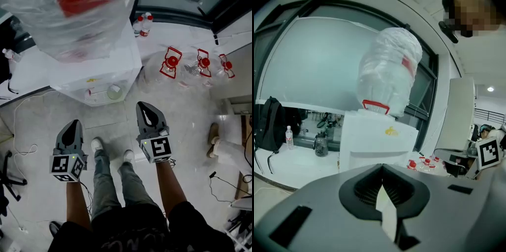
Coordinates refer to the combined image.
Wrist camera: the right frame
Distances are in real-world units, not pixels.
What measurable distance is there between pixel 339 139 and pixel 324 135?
0.35 metres

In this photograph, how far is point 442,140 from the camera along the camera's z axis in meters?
0.97

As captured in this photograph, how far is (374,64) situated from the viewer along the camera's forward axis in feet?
0.71

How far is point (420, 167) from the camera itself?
2.145 ft

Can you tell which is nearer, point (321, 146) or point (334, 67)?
point (321, 146)

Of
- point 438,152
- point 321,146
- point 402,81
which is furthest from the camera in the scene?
point 321,146

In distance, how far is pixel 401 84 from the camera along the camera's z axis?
0.784 ft

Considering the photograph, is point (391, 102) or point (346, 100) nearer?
point (391, 102)

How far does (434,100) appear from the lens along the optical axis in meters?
1.15

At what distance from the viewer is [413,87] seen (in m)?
1.11

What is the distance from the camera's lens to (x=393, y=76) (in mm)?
219

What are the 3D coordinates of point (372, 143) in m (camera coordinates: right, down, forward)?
(-0.021, 0.051, 0.214)

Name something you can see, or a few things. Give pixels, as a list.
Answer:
- small water bottle (289, 137)
- big water bottle (387, 69)
- desk (297, 161)
- black backpack (270, 129)

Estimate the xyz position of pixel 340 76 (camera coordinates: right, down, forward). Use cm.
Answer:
(-40.5, -51.8, 63.5)

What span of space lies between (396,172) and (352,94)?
2.712 feet

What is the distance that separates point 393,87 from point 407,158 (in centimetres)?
31.3

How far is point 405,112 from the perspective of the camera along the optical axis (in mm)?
1020

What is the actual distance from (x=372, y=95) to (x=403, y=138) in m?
0.19
